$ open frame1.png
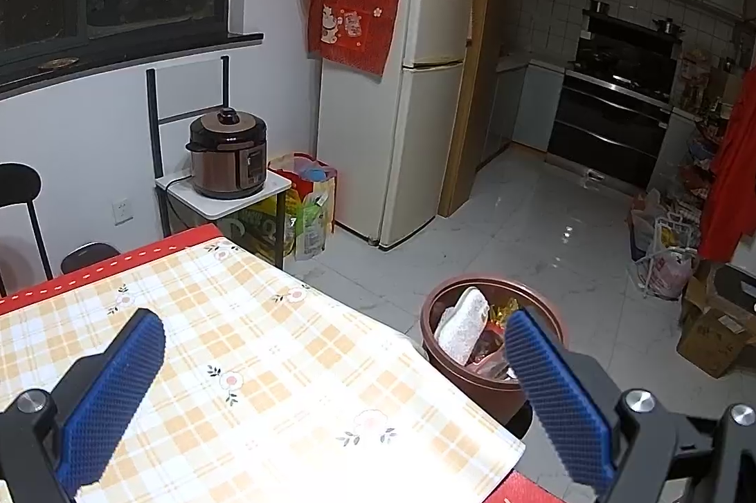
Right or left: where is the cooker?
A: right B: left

B

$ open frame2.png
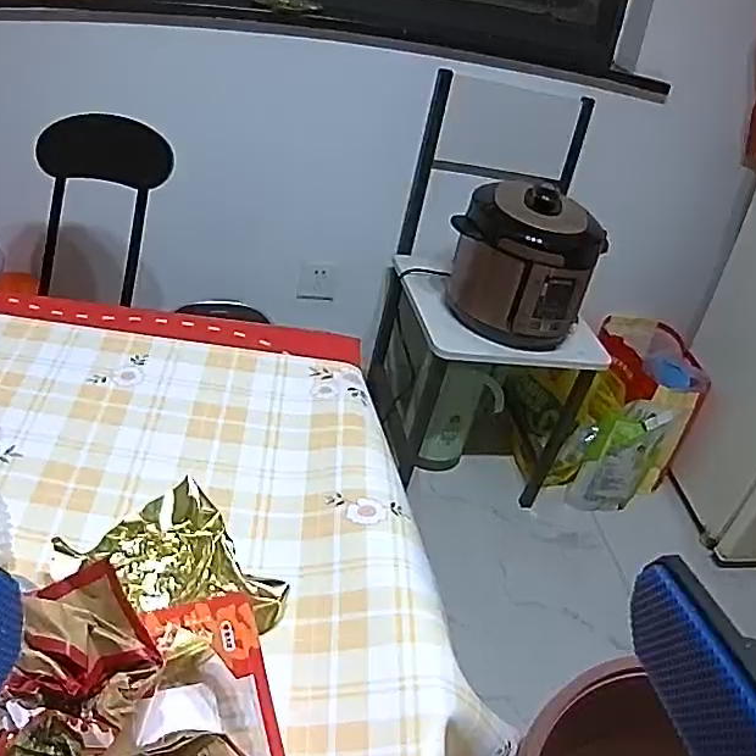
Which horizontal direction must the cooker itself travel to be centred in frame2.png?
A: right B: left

B

